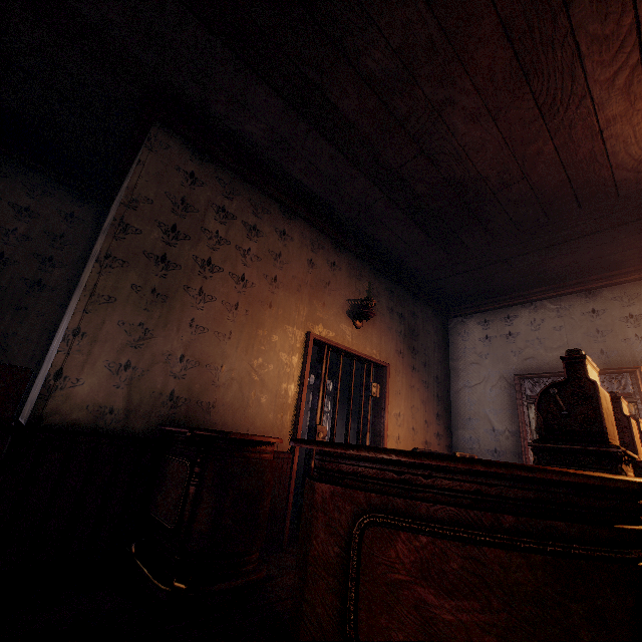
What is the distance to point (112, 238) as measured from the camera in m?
2.68

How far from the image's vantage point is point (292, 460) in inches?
134

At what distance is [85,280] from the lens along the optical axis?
2.66 m

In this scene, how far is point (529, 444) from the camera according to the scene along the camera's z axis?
164 cm

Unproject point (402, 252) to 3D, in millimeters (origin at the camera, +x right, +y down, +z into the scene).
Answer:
(1294, -1088, 5082)

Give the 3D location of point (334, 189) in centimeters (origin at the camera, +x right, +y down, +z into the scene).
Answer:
(17, -164, 400)

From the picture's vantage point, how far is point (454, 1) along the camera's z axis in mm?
2244

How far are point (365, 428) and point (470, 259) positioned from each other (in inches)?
121

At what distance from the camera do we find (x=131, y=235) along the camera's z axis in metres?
2.79

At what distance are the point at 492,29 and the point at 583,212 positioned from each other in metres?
2.59

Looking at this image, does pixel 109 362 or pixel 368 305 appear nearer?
pixel 109 362

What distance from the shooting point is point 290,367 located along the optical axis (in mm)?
3695

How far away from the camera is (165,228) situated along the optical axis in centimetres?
300

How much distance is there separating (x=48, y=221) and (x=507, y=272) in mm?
6598

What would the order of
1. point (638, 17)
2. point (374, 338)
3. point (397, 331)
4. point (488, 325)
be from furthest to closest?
point (488, 325) > point (397, 331) > point (374, 338) > point (638, 17)

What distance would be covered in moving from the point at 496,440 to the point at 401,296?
290 cm

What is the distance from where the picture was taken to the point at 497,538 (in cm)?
104

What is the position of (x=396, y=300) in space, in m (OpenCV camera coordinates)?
(1.31, -0.35, 5.54)

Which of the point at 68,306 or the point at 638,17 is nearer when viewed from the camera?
the point at 638,17

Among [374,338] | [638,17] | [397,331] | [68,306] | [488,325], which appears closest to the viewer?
[638,17]

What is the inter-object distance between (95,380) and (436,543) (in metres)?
2.50

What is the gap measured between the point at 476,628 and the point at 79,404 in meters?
2.62

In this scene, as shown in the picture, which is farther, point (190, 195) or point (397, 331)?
point (397, 331)
